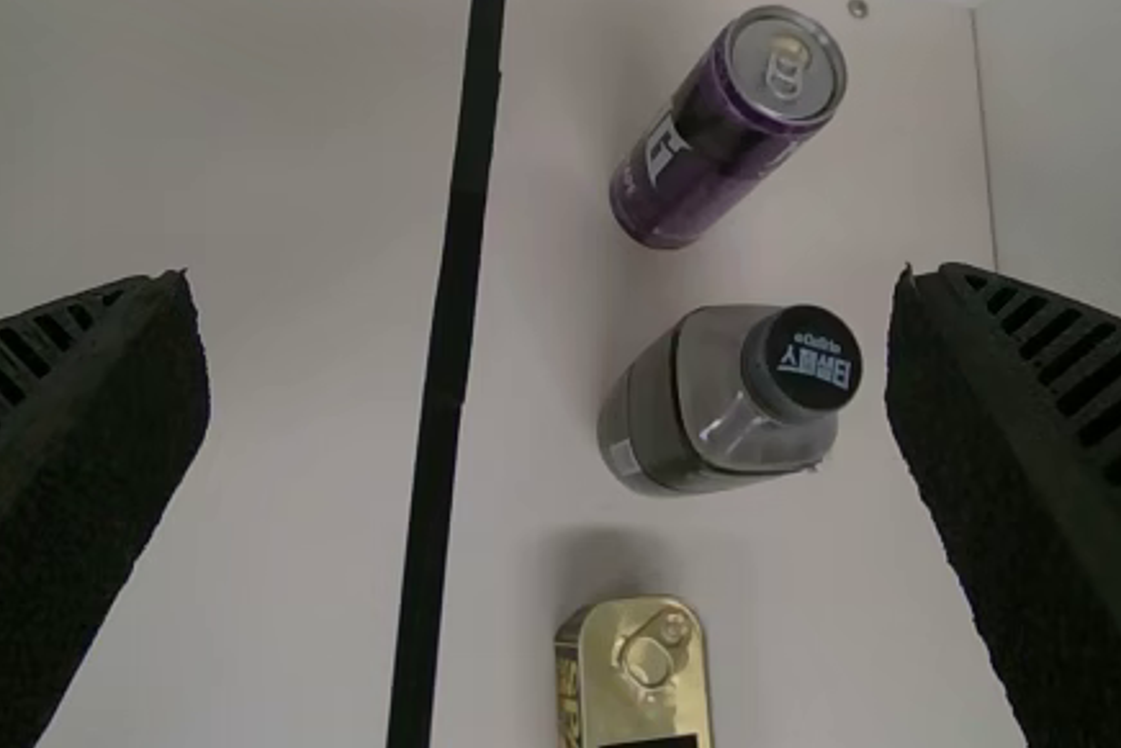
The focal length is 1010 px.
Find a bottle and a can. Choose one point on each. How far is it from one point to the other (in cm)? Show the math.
Bottle: pixel (728, 402), depth ≈ 36.5 cm
Can: pixel (767, 86), depth ≈ 40.2 cm
Difference across the image ≈ 12.1 cm
Depth difference = 40.2 - 36.5 = 3.7 cm
Distance = √(difference across the image² + depth difference²) = √(12.1² + 3.7²) = 12.7 cm
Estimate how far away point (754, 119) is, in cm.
40.2
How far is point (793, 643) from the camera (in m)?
0.481
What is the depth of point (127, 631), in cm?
40.1
